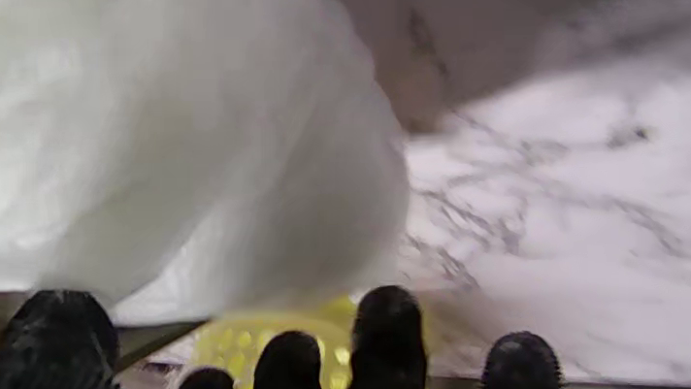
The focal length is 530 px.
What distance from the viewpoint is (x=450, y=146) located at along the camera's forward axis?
8.33 inches

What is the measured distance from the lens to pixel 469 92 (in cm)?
18.7

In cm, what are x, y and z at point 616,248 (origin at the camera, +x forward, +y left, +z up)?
(25.7, -11.6, -2.5)

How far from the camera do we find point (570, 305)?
12.39 inches

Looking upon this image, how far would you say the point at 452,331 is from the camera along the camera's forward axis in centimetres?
38.1

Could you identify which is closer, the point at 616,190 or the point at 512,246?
the point at 616,190

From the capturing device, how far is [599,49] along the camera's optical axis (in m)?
0.167

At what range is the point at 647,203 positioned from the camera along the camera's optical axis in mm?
224

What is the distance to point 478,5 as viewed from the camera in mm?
158

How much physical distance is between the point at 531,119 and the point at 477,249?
0.097 meters

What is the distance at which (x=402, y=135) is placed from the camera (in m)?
0.209

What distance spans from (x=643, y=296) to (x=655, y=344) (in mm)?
73

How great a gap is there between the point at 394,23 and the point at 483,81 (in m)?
0.036

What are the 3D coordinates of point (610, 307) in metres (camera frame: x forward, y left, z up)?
(0.309, -0.139, -0.062)

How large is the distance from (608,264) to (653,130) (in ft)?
0.320

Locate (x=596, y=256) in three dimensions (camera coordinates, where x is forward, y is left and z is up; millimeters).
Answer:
(265, -111, -30)

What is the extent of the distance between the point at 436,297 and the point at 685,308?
0.120m

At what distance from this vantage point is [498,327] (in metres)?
0.363
